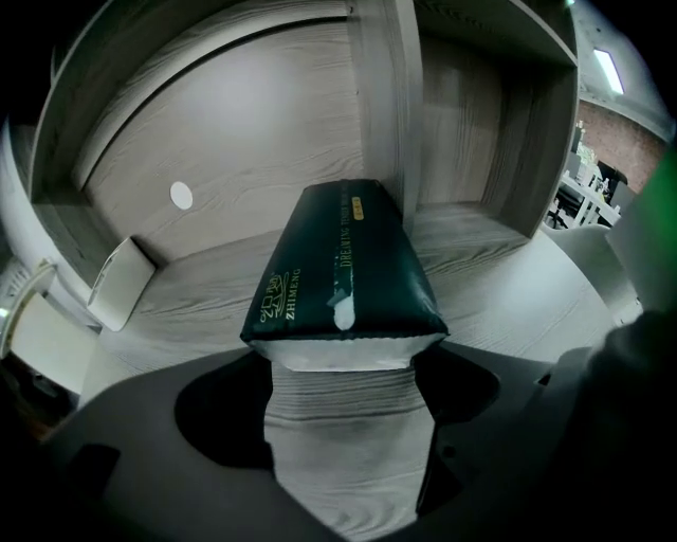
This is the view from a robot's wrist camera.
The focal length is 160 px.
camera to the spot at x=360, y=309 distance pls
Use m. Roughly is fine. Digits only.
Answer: 0.07
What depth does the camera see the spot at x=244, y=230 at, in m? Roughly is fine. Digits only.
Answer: 0.25
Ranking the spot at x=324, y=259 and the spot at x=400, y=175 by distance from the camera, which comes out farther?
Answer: spot at x=400, y=175
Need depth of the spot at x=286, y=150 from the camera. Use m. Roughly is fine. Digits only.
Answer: 0.18
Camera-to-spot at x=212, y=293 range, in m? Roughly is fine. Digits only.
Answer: 0.17
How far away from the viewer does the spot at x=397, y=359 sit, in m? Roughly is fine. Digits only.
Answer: 0.08
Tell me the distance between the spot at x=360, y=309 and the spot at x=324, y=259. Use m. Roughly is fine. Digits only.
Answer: 0.04
